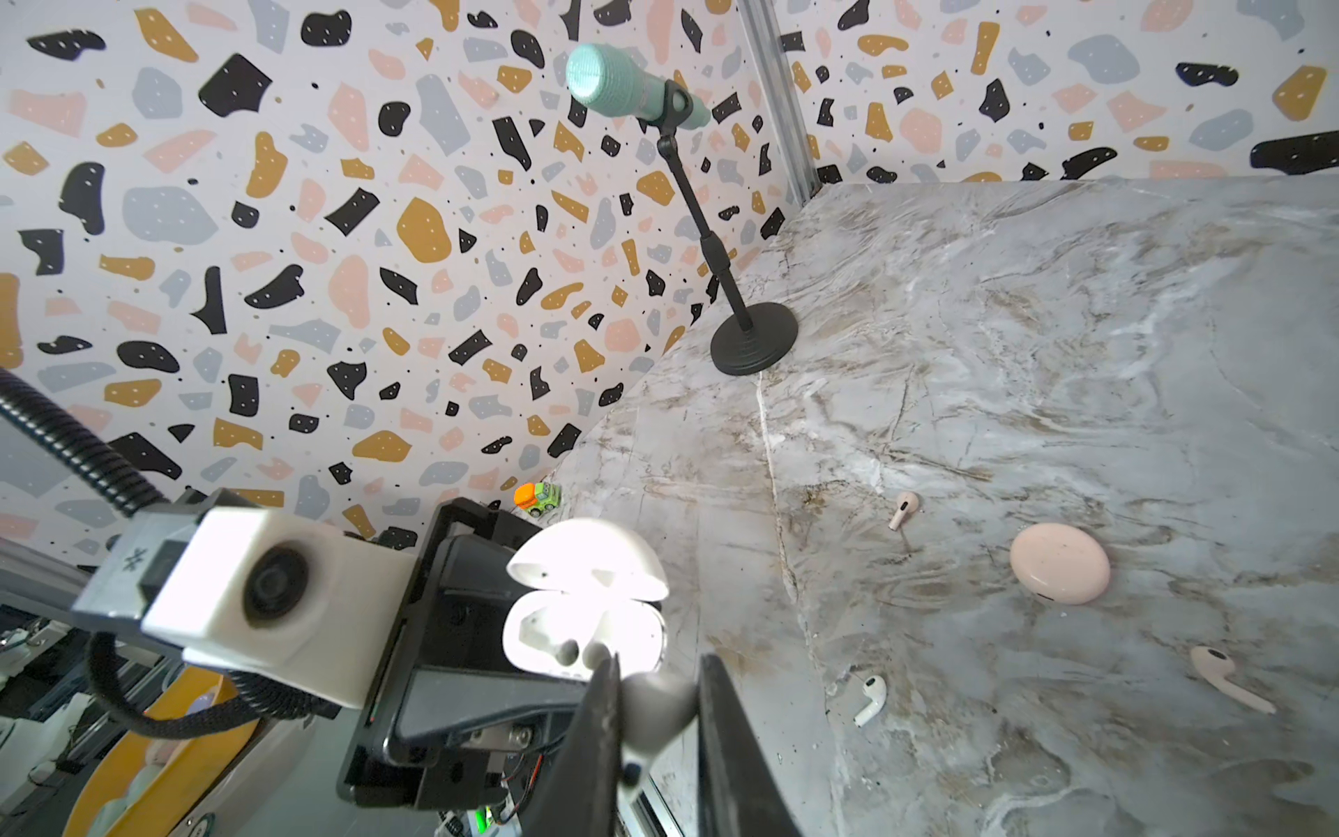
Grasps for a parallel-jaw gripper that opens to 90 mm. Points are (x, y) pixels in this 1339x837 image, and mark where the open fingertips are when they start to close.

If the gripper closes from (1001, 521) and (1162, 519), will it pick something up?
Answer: No

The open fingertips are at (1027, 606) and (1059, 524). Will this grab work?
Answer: Yes

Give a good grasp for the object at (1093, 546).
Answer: [[992, 554], [1131, 587]]

